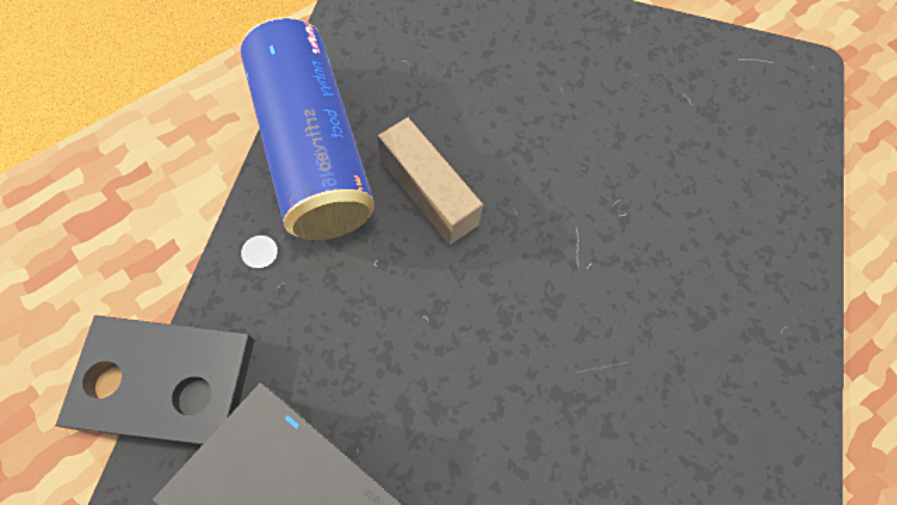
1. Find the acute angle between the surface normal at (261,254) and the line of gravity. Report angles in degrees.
0 degrees.
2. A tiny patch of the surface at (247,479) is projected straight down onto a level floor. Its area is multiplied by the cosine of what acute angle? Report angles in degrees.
22 degrees.
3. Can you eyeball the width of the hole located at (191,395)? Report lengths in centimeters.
2.1 centimetres.
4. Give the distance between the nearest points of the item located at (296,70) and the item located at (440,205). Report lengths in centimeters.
1.4 centimetres.
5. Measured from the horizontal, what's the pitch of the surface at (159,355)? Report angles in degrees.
0 degrees.
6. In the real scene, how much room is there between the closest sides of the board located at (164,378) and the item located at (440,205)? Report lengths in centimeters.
12.6 centimetres.
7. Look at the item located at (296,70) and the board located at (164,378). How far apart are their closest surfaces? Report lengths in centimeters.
6.1 centimetres.
